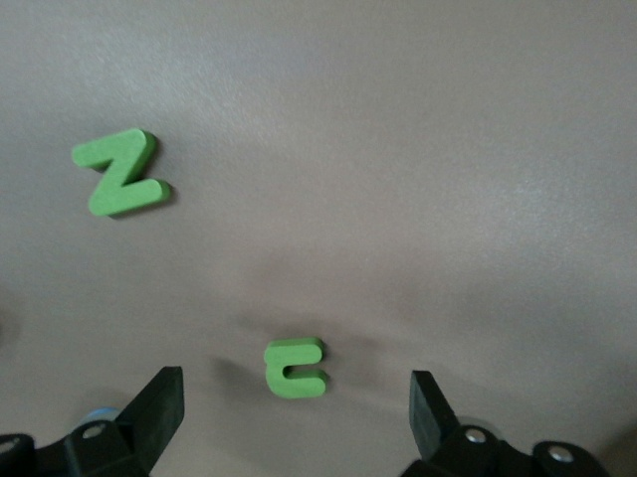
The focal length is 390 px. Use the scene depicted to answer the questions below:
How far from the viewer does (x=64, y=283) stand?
168 millimetres

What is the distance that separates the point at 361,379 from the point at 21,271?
15.6cm

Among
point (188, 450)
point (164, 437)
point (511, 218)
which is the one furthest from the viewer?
point (188, 450)

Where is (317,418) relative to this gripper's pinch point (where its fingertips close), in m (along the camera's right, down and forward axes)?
(0.008, 0.016, 0.006)

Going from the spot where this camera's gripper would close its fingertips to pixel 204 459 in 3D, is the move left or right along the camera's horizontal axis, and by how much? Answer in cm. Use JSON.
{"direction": "left", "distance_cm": 4.3}

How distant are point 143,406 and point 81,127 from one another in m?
0.12

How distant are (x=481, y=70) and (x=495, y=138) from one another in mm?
27

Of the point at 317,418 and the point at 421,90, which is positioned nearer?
the point at 421,90

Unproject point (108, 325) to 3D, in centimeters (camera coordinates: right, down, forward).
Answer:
(-9.4, 3.7, 16.9)

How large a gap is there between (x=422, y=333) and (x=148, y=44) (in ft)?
0.53

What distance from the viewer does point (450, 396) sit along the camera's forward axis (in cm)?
16.6

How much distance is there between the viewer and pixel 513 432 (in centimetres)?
16.7

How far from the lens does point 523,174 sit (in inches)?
6.01

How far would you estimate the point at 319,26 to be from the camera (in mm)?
149

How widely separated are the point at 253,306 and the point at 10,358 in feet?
0.38

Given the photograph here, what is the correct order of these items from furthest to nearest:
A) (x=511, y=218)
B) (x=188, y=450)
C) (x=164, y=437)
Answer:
(x=188, y=450) > (x=511, y=218) > (x=164, y=437)

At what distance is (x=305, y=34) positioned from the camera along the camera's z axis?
0.490 feet

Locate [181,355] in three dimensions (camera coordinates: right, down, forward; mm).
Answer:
(-62, 50, 169)

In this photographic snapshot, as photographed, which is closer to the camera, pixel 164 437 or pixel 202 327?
pixel 164 437

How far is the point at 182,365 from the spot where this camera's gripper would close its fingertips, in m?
0.05

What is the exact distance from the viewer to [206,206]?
16.0cm

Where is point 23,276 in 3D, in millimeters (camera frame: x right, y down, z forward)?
(-131, 15, 168)

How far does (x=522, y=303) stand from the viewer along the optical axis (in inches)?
6.28

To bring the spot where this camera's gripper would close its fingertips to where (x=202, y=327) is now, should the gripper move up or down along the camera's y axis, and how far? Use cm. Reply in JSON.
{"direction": "up", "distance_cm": 2.5}

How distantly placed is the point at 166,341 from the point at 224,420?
44 millimetres

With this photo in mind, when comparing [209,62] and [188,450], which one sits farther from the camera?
[188,450]

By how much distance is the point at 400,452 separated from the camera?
17.1 centimetres
